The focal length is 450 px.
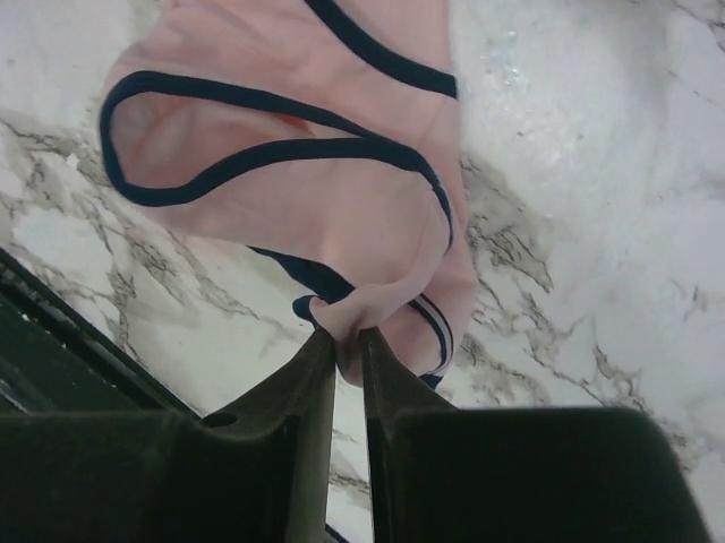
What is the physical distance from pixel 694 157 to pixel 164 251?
244 mm

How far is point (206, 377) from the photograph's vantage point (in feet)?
0.844

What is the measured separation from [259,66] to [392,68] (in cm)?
5.3

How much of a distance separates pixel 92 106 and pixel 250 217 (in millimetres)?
90

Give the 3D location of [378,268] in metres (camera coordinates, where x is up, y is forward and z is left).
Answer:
(0.002, 0.190, -0.006)

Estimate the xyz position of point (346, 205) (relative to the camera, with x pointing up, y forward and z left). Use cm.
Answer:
(2.9, 18.9, 0.8)

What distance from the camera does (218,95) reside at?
0.179 meters

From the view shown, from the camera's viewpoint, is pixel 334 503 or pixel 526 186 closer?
pixel 526 186

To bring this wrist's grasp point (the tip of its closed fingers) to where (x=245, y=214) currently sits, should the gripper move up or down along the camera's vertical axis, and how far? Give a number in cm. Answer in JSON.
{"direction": "up", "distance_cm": 4.5}

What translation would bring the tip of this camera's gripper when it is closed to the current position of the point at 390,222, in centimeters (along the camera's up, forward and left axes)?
(4.1, 3.8, -1.6)

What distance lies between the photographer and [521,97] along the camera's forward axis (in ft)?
0.582

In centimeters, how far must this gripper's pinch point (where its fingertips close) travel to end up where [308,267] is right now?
6.9

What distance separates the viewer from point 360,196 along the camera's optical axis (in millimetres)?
187

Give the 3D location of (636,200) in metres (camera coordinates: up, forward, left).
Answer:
(0.031, 0.189, -0.116)

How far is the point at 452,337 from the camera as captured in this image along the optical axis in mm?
200

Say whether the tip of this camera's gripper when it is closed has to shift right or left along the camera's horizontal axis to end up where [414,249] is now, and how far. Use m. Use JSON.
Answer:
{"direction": "right", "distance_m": 0.026}

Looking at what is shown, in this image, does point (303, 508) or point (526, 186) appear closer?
point (303, 508)

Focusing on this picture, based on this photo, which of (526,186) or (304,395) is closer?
(304,395)

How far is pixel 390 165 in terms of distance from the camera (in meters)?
0.184

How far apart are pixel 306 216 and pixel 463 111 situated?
0.079m

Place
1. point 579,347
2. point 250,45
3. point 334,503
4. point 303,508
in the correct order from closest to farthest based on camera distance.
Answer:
point 303,508, point 250,45, point 579,347, point 334,503

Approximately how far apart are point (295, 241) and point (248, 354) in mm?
85

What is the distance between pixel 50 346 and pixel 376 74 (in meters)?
0.246

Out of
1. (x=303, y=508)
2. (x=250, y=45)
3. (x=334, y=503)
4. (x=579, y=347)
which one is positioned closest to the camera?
(x=303, y=508)

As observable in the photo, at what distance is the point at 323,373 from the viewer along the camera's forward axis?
11.0 cm

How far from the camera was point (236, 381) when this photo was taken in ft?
0.839

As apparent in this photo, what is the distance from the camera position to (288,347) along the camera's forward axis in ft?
0.793
